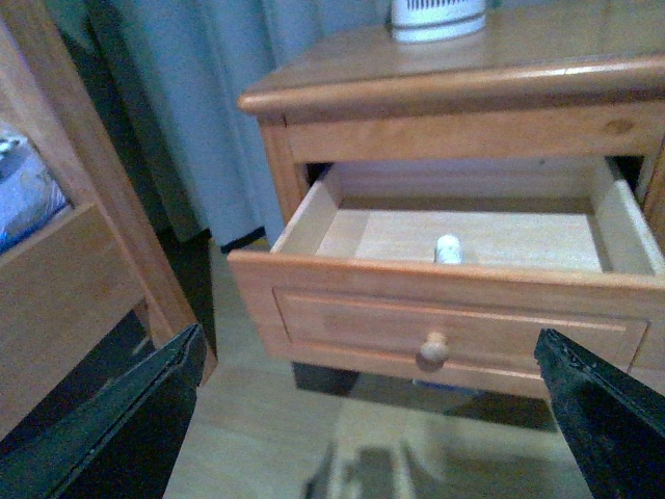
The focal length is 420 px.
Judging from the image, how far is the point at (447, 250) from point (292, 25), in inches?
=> 20.4 inches.
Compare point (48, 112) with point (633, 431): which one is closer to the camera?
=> Point (633, 431).
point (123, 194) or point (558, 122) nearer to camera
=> Point (558, 122).
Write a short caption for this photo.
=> A wooden drawer stands open with a small white object inside it.
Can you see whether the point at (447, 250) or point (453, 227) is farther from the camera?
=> Point (453, 227).
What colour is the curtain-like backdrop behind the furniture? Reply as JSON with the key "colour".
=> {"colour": "blue"}
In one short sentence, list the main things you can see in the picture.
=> There is a wooden cabinet with an open drawer, a small white item, a round white object on top, a blue curtain-like backdrop and two dark gripper fingers.
